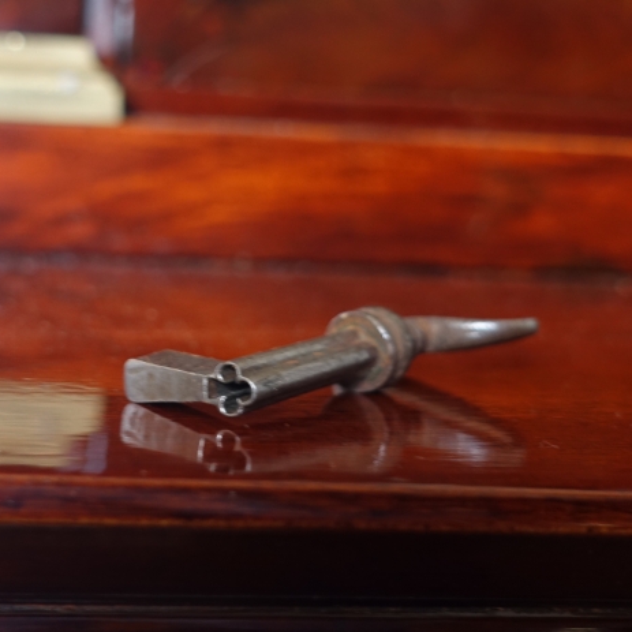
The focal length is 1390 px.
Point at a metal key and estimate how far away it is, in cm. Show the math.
Pixel: (313, 361)
Edge pixels: (128, 393), (534, 320)
Apparent size = sqrt((534 - 128)**2 + (393 - 320)**2) = 413 px
Actual size ~ 5.8 cm
Depth = focal length * actual size / apparent size = 1390 * 5.8 / 413 = 19.5 cm
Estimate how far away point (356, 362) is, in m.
0.200
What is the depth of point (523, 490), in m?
0.173
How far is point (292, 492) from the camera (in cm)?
16.8
